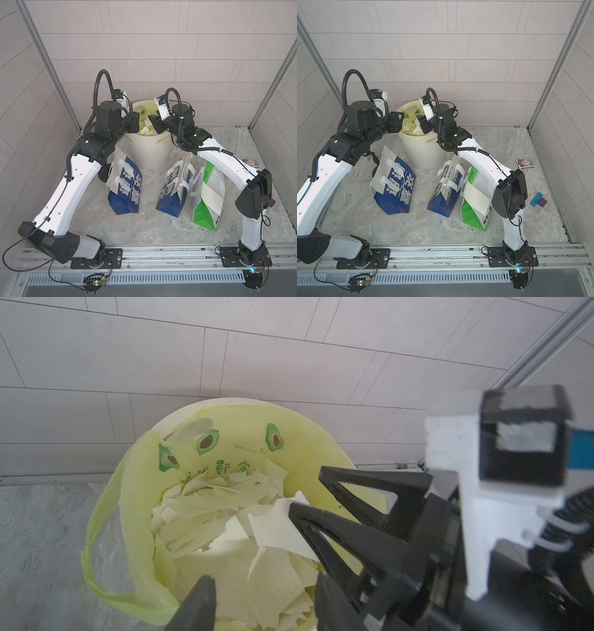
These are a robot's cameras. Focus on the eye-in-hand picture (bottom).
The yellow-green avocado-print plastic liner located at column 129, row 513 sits 20.6 cm from the gripper's fingertips.
